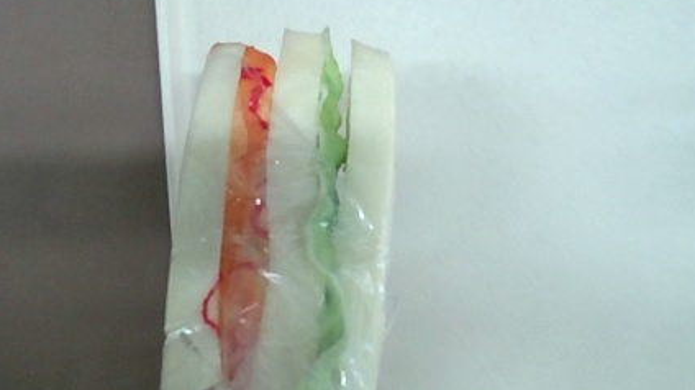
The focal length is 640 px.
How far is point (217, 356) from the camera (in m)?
0.109
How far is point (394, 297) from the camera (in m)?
0.250
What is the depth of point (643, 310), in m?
0.257
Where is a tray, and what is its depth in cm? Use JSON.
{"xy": [612, 113], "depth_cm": 23.9}
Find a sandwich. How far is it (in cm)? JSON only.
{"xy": [276, 310], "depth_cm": 11.1}
